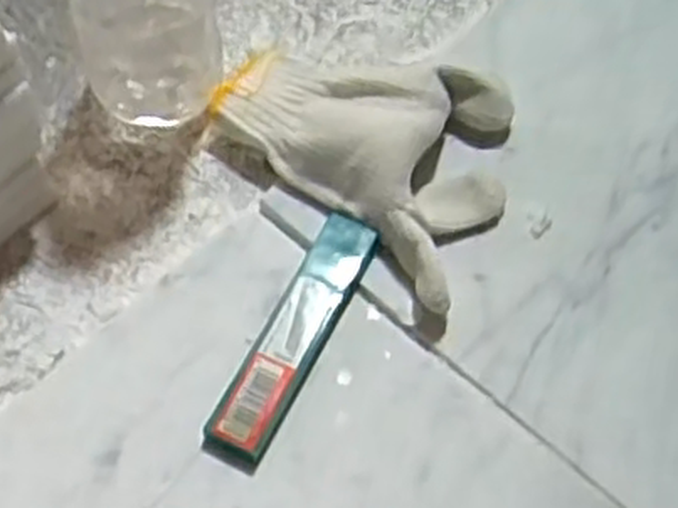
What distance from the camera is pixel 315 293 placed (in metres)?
0.40

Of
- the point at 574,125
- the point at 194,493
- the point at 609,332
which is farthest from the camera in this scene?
the point at 574,125

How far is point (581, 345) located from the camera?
0.41 m

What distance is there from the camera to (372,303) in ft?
1.36

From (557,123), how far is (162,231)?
201 mm

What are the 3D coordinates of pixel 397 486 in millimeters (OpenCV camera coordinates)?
(23, 92, 376)

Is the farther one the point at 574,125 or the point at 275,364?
the point at 574,125

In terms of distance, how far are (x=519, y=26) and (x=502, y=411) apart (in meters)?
0.21

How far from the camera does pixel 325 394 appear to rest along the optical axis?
391 mm

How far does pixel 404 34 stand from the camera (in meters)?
0.50

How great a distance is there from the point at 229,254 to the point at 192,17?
0.11m

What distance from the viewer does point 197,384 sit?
1.276 ft

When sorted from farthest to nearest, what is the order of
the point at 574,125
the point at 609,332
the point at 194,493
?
the point at 574,125 → the point at 609,332 → the point at 194,493

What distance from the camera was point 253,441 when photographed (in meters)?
0.37

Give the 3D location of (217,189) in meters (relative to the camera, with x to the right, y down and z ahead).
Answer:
(-0.058, -0.031, 0.449)

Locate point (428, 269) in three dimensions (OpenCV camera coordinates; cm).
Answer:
(3.7, 0.7, 39.8)

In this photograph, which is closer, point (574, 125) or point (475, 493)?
point (475, 493)

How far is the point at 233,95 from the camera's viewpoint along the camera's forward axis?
1.461 feet

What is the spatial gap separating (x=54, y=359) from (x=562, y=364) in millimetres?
216

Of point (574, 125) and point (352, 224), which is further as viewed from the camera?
point (574, 125)

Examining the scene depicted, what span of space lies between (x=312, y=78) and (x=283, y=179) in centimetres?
5.2

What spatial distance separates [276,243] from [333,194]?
3.4cm

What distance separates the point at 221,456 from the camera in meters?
0.38
